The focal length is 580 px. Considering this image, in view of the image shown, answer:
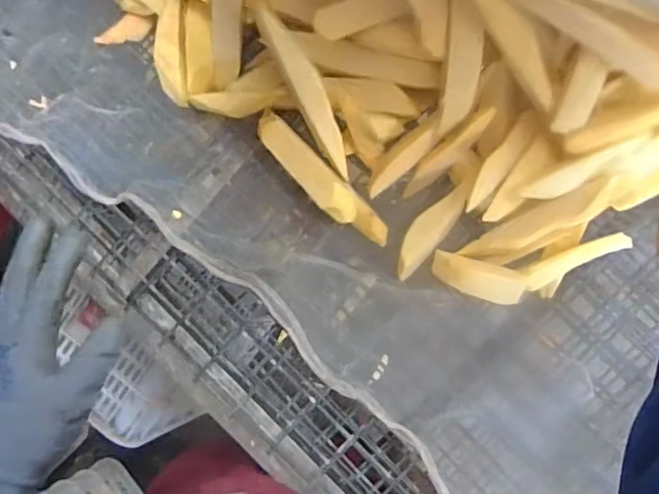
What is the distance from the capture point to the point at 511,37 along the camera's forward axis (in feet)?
1.618

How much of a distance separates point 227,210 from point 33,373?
29.2 cm

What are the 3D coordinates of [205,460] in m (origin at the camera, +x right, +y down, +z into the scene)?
(-0.183, 0.317, 0.830)

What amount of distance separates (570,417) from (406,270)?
0.229m

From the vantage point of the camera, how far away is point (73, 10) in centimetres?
67.8

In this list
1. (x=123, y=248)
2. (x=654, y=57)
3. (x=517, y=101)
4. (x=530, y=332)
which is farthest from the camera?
(x=123, y=248)

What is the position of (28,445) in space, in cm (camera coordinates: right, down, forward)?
(-19.6, 13.0, 37.0)

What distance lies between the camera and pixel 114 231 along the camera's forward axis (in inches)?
26.35

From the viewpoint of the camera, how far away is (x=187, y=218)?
0.639m

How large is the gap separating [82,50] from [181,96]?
0.139 metres

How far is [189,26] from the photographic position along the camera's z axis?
60.3 centimetres

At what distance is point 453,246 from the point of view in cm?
56.1

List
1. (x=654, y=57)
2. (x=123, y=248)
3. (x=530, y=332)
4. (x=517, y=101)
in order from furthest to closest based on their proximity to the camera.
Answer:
(x=123, y=248), (x=530, y=332), (x=517, y=101), (x=654, y=57)

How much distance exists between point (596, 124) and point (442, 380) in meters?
0.304

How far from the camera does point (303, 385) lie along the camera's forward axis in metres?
0.634

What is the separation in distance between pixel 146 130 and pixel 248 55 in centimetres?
14.1

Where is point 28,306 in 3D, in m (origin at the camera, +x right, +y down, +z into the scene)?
(-0.201, 0.040, 0.388)

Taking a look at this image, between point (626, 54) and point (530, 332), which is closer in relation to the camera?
point (626, 54)

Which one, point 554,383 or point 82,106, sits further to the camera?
point 82,106

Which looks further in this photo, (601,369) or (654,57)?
(601,369)

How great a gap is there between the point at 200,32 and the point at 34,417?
1.327 ft

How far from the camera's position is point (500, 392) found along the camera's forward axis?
61.2cm

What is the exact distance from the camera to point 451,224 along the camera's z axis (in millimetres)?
555
